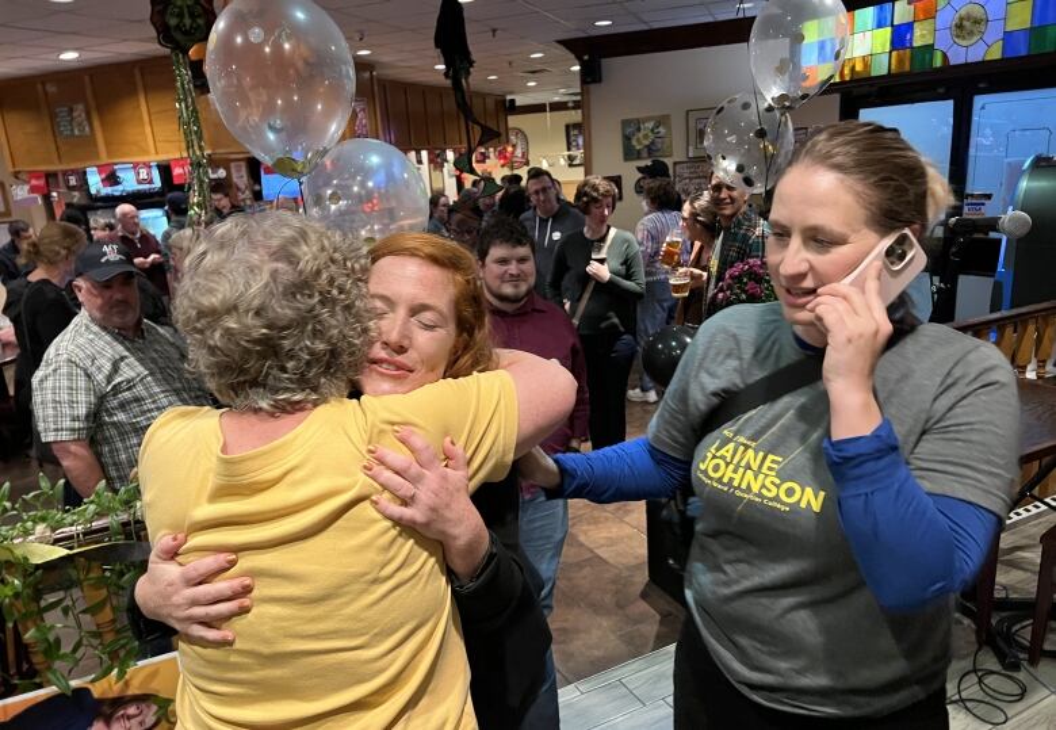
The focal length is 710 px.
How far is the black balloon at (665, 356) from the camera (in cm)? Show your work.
Endpoints: (687, 325), (655, 386)
Real size ≈ 23.9 cm
Size in the image = √((687 − 655)² + (386 − 325)²) = 69 px
Depth = focal length × real size / size in the image = 710 × 23.9 / 69 = 245.9 cm
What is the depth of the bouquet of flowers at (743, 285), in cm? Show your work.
Endpoints: (710, 300), (773, 287)
Real size ≈ 22.1 cm
Size in the image = √((773 − 710)² + (300 − 287)²) = 64 px
Depth = focal length × real size / size in the image = 710 × 22.1 / 64 = 245.2 cm
